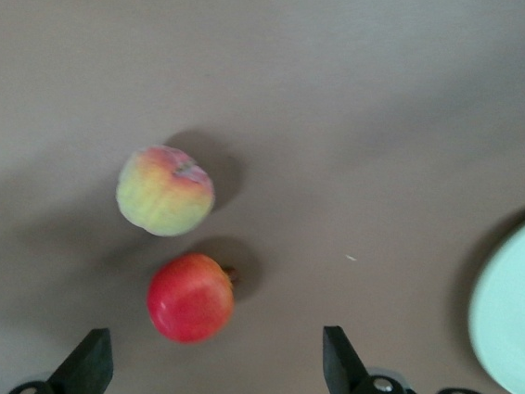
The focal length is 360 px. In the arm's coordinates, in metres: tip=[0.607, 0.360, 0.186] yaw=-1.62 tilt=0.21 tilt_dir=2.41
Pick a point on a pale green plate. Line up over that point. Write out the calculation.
Pale green plate: pixel (502, 315)
Going straight down, the gripper lands at: (254, 213)
Error right in the image ~ 0.234 m
Error up in the image ~ -0.092 m
Image right, in the arm's axes = (cos(yaw), sin(yaw)) = (cos(-1.62), sin(-1.62)) = (-0.049, -0.999)
Image up, in the arm's axes = (-sin(yaw), cos(yaw)) = (0.999, -0.049)
Move = error right * image right + error up * image up = 0.234 * (-0.049, -0.999) + (-0.092) * (0.999, -0.049) = (-0.103, -0.229) m
New position = tip + move = (0.607, 0.360) + (-0.103, -0.229) = (0.504, 0.131) m
Length of the move = sqrt((-0.103)**2 + (-0.229)**2) = 0.251 m
Lined up already (within 0.02 m)? 0.251 >= 0.02, so no
